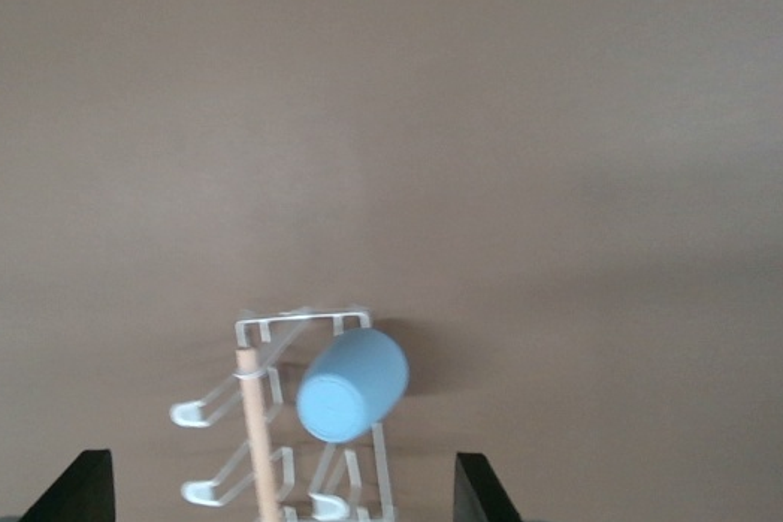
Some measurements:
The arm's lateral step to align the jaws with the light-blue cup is 3.6 cm right.
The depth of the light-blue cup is 42.5 cm.
